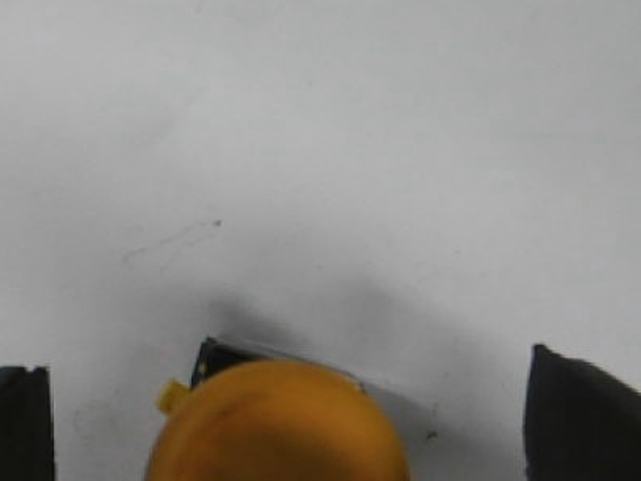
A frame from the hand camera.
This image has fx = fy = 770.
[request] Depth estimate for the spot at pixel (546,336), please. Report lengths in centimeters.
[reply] about 19.3 cm
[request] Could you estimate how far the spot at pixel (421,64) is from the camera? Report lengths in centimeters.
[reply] about 19.5 cm
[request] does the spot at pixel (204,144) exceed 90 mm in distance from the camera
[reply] yes
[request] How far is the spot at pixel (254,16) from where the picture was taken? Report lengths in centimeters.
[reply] about 19.2 cm
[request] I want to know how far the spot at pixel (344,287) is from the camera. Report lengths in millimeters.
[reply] about 189 mm
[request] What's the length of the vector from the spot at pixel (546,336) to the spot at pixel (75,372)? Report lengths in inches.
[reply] about 4.5 in
